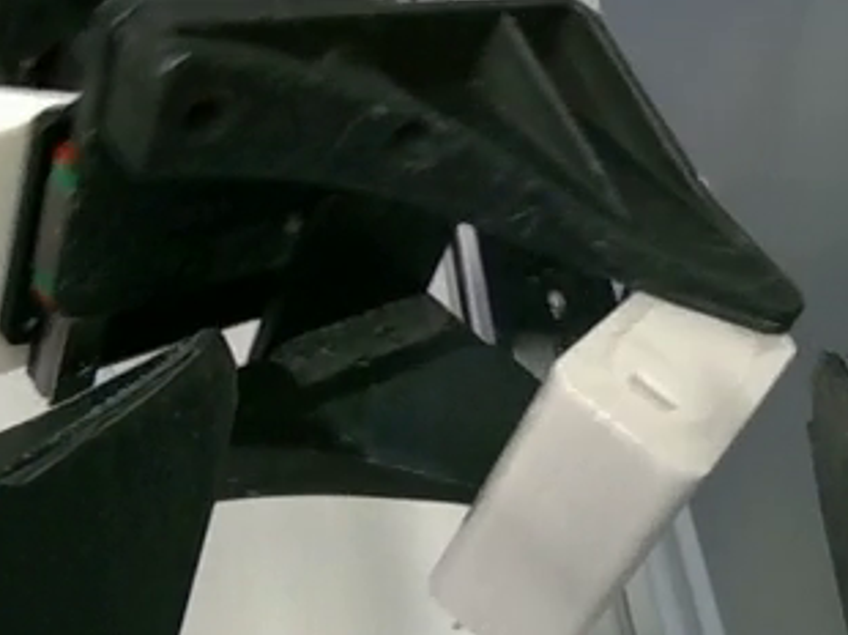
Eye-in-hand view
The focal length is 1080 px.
To fit around the white charger block at x=641, y=406, the fingers should spread 0.027m.
End to end, the white charger block at x=641, y=406 spans about 0.068m.
Relative to the camera, the white charger block at x=641, y=406 sits at a depth of 0.165m.
